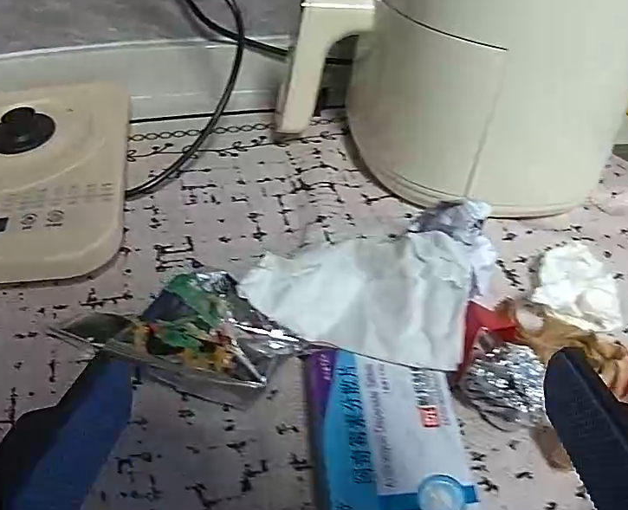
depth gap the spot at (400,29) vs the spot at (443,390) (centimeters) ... 7.2
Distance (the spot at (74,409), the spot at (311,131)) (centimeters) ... 38.7
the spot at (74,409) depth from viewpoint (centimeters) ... 8.8
